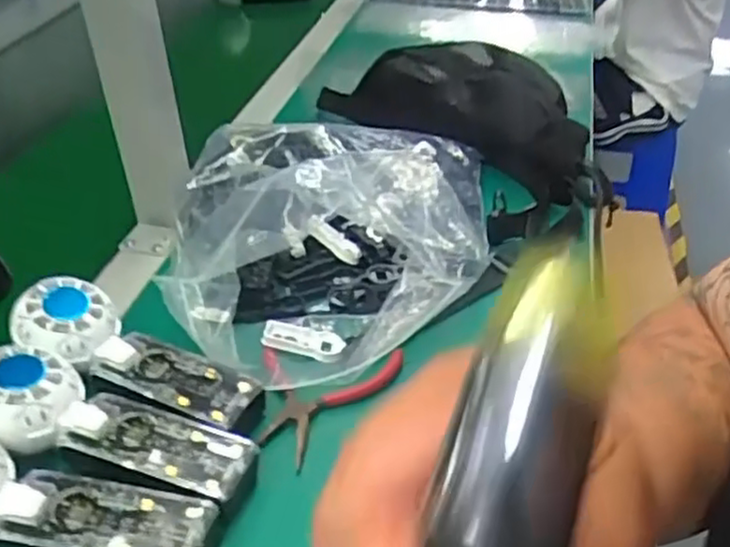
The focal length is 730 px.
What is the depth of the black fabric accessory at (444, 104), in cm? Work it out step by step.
Endpoints: (322, 89), (572, 190)
True span ≈ 27.3 cm
Span in the image = √((572 − 322)² + (190 − 89)²) = 270 px
Depth = focal length × true span / span in the image = 730 × 27.3 / 270 = 73.8 cm
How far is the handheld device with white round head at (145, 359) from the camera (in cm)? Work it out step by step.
Endpoints: (15, 301), (264, 405)
True span ≈ 17.2 cm
Span in the image = √((264 − 15)² + (405 − 301)²) = 270 px
Depth = focal length × true span / span in the image = 730 × 17.2 / 270 = 46.5 cm
